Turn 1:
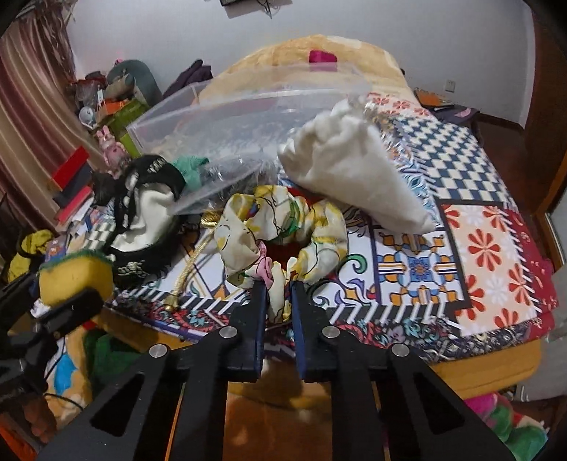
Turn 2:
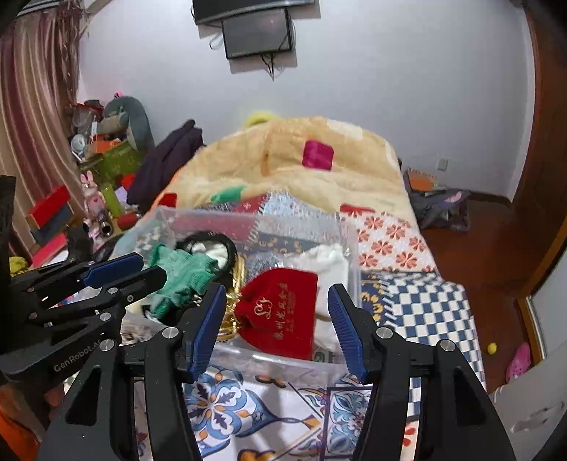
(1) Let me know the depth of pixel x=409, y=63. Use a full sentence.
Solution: The depth of pixel x=409, y=63 is 916 mm.
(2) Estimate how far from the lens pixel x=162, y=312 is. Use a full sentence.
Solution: Looking through the camera, pixel x=162, y=312 is about 172 mm away.
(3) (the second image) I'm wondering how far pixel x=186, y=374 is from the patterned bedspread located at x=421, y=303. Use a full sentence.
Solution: The Euclidean distance from the patterned bedspread located at x=421, y=303 to pixel x=186, y=374 measures 267 mm.
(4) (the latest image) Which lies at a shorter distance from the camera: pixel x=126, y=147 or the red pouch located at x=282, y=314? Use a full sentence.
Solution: In the depth comparison of pixel x=126, y=147 and the red pouch located at x=282, y=314, the closer one is the red pouch located at x=282, y=314.
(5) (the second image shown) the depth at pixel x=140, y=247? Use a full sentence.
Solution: Relative to the camera, pixel x=140, y=247 sits at a depth of 237 mm.
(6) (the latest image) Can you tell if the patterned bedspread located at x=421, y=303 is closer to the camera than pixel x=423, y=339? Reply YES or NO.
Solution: NO
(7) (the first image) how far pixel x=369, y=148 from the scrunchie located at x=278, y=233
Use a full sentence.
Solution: Measured point to point, pixel x=369, y=148 and the scrunchie located at x=278, y=233 are 72 mm apart.
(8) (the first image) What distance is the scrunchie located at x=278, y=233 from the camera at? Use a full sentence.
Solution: The image puts the scrunchie located at x=278, y=233 at a depth of 134 mm.
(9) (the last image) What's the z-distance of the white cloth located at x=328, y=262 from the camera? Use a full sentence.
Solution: The distance from the camera to the white cloth located at x=328, y=262 is 201 mm.
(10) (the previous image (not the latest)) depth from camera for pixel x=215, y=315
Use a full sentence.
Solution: Seen from the camera, pixel x=215, y=315 lies at a depth of 136 mm.
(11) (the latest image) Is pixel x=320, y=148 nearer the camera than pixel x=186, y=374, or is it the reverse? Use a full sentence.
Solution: Of pixel x=320, y=148 and pixel x=186, y=374, the shallower in depth is pixel x=186, y=374.
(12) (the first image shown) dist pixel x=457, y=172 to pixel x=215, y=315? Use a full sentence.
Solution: The direct distance between pixel x=457, y=172 and pixel x=215, y=315 works out to 261 mm.
